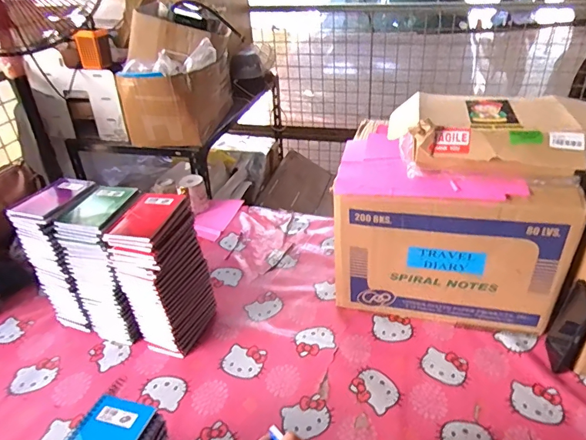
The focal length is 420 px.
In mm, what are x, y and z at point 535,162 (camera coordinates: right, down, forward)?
(389, -92, 661)

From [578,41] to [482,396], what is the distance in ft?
4.981

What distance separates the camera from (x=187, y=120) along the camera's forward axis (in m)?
1.224

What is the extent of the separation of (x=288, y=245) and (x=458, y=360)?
50.0cm

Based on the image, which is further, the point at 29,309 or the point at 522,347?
the point at 29,309

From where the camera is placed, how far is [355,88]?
191.9 cm

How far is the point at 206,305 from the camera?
0.879 m

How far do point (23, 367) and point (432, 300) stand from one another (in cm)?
78.8

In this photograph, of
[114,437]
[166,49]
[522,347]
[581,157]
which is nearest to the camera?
[114,437]

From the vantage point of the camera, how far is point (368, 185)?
2.447 feet

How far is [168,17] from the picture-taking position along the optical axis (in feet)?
3.881

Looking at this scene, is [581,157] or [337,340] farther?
[337,340]

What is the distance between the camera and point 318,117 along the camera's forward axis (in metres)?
2.049

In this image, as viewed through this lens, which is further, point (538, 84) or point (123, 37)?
point (538, 84)

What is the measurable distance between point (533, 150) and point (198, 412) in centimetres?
69.8

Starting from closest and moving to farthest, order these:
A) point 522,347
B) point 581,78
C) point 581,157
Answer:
1. point 581,157
2. point 522,347
3. point 581,78

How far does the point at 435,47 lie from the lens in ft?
5.630

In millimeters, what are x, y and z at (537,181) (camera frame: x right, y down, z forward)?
(395, -62, 666)

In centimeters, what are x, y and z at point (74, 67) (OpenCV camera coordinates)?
(-62.9, -44.1, 125.0)

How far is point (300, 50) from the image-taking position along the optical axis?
6.217 feet

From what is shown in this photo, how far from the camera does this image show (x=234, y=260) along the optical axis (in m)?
1.084

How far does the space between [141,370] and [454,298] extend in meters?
0.604

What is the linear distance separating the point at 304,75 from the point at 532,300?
4.892ft
